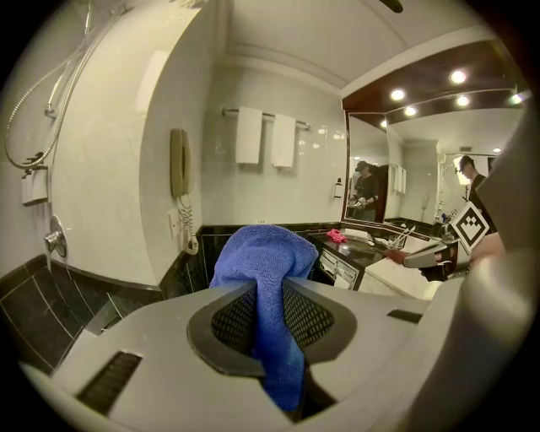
<question>Camera-to-blue cloth near column 262, row 264 range? I need it in millimeters. Return JSON.</question>
<answer>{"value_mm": 102}</answer>
<question>Range to the surface at column 311, row 217? I need it in millimeters. Return JSON.</question>
<answer>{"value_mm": 1011}</answer>
<question>please estimate depth for the surface at column 198, row 262
I need it in millimeters. Return JSON.</question>
<answer>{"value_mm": 679}</answer>
<question>Which lies at the greater depth: the surface at column 233, row 187 or the surface at column 164, row 137? Return JSON.</question>
<answer>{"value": "surface at column 233, row 187"}</answer>
<question>Give the range difference of the surface at column 341, row 236 relative to the surface at column 206, row 192. I need it in millimeters. Return JSON.</question>
<answer>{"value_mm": 153}</answer>
